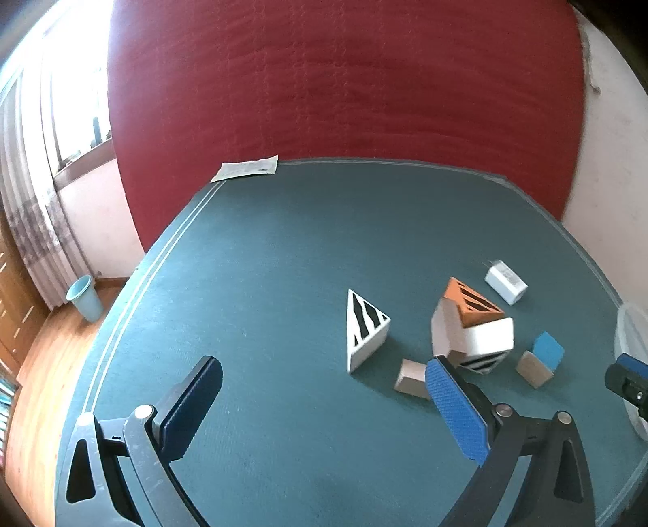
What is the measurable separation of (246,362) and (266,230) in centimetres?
18.4

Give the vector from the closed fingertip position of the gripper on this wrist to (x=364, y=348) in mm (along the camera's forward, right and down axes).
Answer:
(32, 28, 8)

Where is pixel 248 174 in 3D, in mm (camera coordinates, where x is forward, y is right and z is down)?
(474, -157, -228)

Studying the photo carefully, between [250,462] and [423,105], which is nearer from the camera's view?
[250,462]

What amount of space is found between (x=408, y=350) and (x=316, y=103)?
59.3 centimetres

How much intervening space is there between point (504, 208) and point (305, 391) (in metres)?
0.463

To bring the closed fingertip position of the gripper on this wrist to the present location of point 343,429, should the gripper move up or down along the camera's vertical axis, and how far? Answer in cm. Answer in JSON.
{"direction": "down", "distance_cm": 5.7}

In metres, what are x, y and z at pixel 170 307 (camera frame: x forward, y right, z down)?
(0.219, -0.155, 0.024)

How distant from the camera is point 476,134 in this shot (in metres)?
0.519

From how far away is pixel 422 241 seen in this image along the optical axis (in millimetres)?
283

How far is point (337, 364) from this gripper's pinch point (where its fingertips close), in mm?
51

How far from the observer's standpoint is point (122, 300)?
9.02 inches

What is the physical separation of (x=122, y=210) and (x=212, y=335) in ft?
4.795

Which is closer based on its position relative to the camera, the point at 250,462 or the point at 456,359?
the point at 250,462

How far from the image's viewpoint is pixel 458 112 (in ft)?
1.593

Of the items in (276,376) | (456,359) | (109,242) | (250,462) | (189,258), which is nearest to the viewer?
(250,462)

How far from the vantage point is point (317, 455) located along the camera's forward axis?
0.417ft

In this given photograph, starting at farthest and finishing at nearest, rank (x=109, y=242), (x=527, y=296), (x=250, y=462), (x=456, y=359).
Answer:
1. (x=109, y=242)
2. (x=527, y=296)
3. (x=456, y=359)
4. (x=250, y=462)

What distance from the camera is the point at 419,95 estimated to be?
1.543 ft

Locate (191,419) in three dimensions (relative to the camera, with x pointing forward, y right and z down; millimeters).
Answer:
(71, -47, 48)

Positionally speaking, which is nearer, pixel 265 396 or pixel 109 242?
pixel 265 396

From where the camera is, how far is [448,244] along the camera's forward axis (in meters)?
0.278

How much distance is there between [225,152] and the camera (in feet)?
1.884

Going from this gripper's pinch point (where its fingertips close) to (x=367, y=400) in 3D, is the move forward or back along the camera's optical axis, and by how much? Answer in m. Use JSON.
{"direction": "forward", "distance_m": 0.023}

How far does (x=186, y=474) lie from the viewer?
11.0 centimetres

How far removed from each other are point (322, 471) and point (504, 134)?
86.5 centimetres

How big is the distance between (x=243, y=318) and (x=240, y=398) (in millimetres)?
74
